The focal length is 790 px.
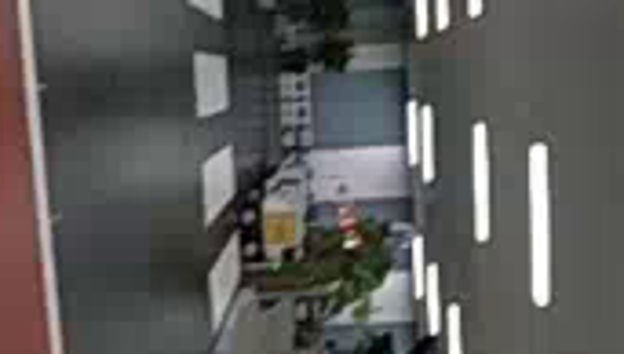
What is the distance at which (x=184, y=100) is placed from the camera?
6147mm

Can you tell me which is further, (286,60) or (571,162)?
(286,60)

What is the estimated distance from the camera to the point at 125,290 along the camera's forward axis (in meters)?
4.122

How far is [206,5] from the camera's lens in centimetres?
738.0

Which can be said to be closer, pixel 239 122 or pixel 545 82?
pixel 545 82

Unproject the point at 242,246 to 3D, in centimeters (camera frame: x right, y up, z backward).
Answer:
(-82.5, -80.0, -912.2)

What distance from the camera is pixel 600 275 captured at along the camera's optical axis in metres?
5.128

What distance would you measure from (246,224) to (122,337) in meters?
5.143

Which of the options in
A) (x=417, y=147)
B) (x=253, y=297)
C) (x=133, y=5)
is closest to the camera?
(x=133, y=5)

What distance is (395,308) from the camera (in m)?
14.376

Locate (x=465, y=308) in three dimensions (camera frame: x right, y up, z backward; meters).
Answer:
(1.848, -1.620, -10.029)

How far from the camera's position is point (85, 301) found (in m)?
3.403

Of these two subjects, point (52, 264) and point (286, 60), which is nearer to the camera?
point (52, 264)

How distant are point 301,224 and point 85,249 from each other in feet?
18.580

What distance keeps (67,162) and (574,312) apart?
3900mm

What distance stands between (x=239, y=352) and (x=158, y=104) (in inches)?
120.15

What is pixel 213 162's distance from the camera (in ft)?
24.093

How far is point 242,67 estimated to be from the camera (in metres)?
10.134

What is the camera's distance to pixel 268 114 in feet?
42.982

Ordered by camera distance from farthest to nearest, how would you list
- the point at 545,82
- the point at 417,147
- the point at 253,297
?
the point at 417,147 > the point at 253,297 > the point at 545,82

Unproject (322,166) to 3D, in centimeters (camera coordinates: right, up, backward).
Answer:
(16.1, 21.6, -1559.9)

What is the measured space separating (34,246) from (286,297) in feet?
23.403

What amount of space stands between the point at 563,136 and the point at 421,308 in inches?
337.51
